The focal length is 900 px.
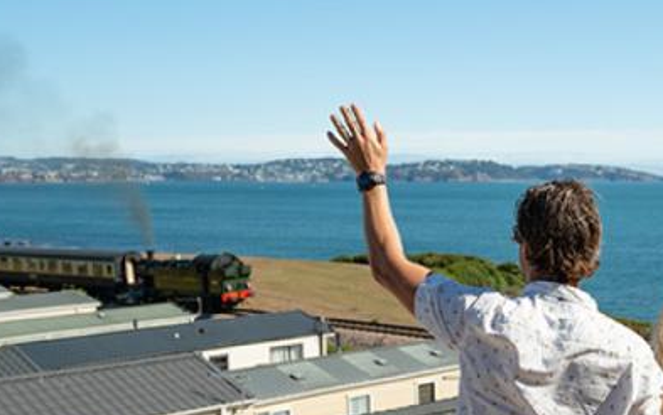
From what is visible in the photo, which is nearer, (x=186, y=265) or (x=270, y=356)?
(x=270, y=356)

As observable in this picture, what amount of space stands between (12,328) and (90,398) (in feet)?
32.5

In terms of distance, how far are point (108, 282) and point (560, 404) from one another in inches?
1554

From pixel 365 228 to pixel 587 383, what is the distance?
2.62 ft

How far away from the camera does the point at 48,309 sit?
27.7 metres

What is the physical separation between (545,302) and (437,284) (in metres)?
0.29

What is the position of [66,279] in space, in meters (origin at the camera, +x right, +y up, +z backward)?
(-11.06, -3.25, -41.58)

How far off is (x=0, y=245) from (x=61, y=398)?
112 feet

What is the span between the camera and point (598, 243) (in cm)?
222

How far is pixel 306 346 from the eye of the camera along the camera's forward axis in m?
24.0

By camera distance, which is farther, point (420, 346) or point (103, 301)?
point (103, 301)

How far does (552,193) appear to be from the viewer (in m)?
2.22

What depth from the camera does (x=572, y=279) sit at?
7.23ft

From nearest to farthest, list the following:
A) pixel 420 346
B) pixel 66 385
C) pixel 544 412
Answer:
pixel 544 412 < pixel 66 385 < pixel 420 346

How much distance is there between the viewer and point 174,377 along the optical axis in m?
16.5

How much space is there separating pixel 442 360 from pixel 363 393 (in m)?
2.30

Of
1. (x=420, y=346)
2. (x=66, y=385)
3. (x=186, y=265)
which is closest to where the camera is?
(x=66, y=385)

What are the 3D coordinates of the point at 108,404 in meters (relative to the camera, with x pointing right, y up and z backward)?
(-3.50, -3.20, -15.19)

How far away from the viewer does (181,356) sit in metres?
17.3

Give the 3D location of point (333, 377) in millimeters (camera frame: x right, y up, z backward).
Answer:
(48, -3400, -18134)

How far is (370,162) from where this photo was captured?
2450 millimetres

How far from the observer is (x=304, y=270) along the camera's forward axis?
55.1m

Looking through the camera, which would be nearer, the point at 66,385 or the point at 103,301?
the point at 66,385
